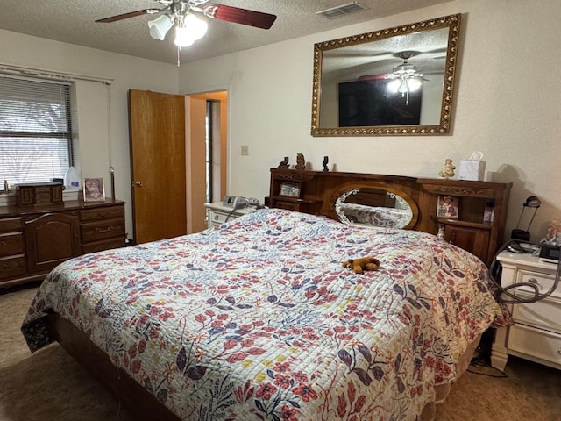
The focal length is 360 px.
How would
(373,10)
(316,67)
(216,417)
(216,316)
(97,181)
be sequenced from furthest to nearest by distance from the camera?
(97,181), (316,67), (373,10), (216,316), (216,417)

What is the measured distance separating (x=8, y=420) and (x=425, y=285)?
2135 millimetres

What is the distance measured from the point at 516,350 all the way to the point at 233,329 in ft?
5.90

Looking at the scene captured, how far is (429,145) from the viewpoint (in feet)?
8.52

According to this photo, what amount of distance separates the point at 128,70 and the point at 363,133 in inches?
114

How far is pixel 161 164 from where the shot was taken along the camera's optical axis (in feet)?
14.5

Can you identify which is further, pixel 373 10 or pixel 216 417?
pixel 373 10

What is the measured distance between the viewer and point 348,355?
122 cm

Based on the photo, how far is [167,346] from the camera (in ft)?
4.40

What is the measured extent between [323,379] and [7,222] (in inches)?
122

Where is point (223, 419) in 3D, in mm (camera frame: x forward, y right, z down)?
(1101, -176, 642)

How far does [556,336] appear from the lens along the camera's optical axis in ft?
6.55

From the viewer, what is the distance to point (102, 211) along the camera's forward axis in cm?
360

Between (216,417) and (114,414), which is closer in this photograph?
(216,417)

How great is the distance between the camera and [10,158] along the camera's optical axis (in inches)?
139

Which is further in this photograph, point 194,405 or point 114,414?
point 114,414

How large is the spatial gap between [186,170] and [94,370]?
3.19 meters

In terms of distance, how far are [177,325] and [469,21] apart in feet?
8.36

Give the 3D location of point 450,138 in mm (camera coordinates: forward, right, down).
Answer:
(2514, 1190, -507)

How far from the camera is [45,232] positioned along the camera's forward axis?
10.5 ft

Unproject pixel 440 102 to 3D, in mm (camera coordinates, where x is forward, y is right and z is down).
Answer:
(2504, 1118, -757)

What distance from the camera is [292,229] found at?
2.68 m

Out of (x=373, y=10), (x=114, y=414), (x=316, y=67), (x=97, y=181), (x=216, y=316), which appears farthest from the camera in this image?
(x=97, y=181)
